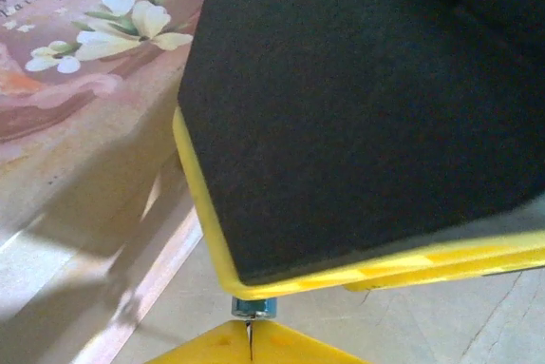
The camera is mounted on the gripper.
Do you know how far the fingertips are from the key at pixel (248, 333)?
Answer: approximately 11 millimetres
